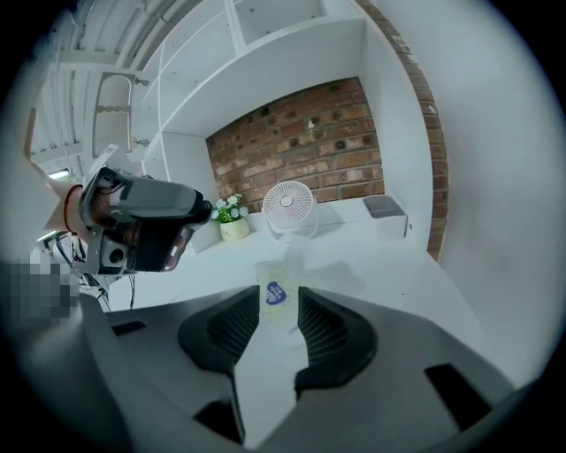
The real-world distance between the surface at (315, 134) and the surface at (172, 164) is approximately 57cm.
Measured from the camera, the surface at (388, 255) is 24cm away.
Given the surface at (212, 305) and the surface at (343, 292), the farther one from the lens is the surface at (343, 292).
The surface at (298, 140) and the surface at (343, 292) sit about 54cm from each other.
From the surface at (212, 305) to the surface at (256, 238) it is 45cm.
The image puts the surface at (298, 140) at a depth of 49cm.
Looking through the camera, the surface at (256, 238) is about 51cm away.
